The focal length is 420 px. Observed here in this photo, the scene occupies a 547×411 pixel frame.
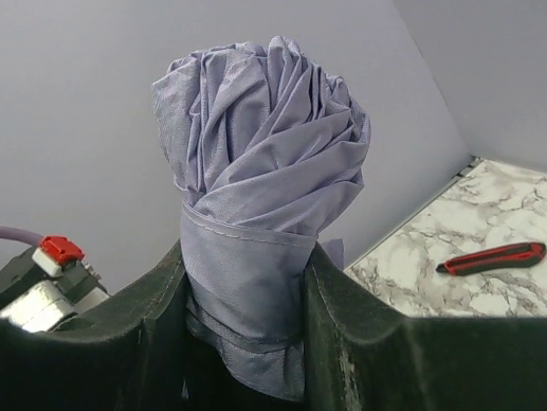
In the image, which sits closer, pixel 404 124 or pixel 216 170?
pixel 216 170

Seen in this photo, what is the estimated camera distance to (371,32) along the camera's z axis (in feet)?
2.51

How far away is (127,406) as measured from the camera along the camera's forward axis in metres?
0.07

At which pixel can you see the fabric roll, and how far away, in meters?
(261, 171), 0.104 meters

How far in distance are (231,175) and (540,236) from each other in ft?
2.27

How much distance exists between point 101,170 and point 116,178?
2.9 cm

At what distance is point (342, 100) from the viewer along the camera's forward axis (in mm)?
116

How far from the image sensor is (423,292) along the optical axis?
699mm

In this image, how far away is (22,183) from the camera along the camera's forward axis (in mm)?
670

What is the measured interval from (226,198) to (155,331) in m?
0.04

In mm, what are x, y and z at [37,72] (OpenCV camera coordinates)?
(-364, -205, 624)

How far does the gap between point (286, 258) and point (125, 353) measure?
49 mm

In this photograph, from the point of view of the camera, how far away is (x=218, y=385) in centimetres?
11.3

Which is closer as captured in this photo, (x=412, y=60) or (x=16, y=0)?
(x=16, y=0)

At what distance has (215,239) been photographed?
10.3 cm

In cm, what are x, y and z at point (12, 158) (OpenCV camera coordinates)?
(-41.9, -7.5, 65.3)

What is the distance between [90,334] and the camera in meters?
0.07

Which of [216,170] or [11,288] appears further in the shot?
[11,288]
